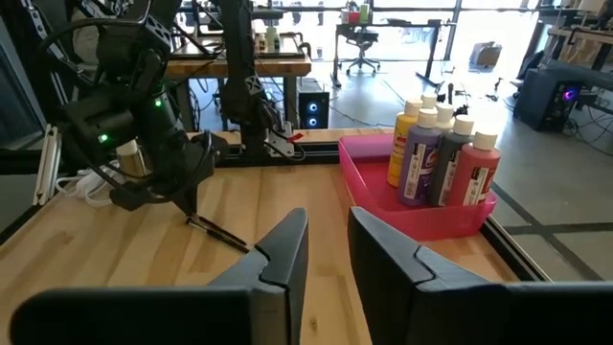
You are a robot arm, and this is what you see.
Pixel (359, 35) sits 386.0cm from the camera.
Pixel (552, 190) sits 207.3cm from the camera.
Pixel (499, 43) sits 400.1cm from the camera.
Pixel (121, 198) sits 41.8cm from the camera.
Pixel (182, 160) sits 42.1cm from the camera.
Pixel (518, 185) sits 212.2cm from the camera.
